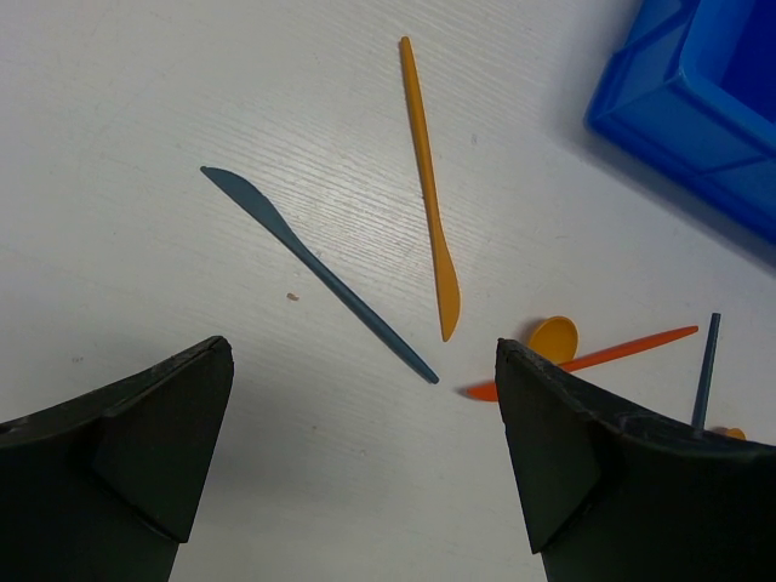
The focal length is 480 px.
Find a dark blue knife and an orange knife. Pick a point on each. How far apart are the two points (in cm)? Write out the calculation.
Dark blue knife: pixel (315, 272), depth ~ 28.4 cm
Orange knife: pixel (426, 193), depth ~ 29.8 cm
Difference in the image plane ~ 8.4 cm
Depth difference = 29.8 - 28.4 = 1.4 cm
Distance = sqrt(difference in the image plane**2 + depth difference**2) = sqrt(8.4**2 + 1.4**2) = 8.5 cm
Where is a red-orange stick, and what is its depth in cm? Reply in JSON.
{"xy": [606, 354], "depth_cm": 32.9}
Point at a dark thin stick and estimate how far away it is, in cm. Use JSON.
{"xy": [707, 365], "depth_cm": 34.9}
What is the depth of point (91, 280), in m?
0.259
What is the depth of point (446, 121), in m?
0.301
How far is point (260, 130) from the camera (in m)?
0.276
